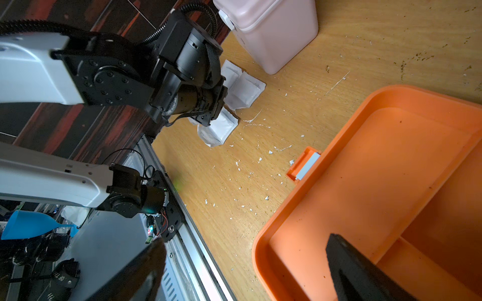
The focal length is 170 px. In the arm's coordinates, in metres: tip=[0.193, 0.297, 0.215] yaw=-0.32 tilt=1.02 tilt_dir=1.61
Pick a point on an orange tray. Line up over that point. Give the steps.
Orange tray: at (378, 169)
Spot straight below the gripper: (294, 243)
Offset right in the picture ~ 0.090 m
Offset up in the picture ~ 0.060 m
Picture right, in the arm's axes = (cos(yaw), sin(yaw)) = (cos(-0.32), sin(-0.32)) = (0.949, -0.315)
Picture up, in the arm's axes = (-sin(yaw), cos(yaw)) = (0.315, 0.949)
Move = offset right * picture right + offset up * picture up = 0.090 * (0.949, -0.315) + 0.060 * (0.315, 0.949) = (0.104, 0.029) m
Target = tip + move = (0.193, 0.297) + (0.104, 0.029) = (0.297, 0.326) m
Length of the move = sqrt(0.104**2 + 0.029**2) = 0.108 m
Already lined up (within 0.02 m)? 0.108 >= 0.02, so no
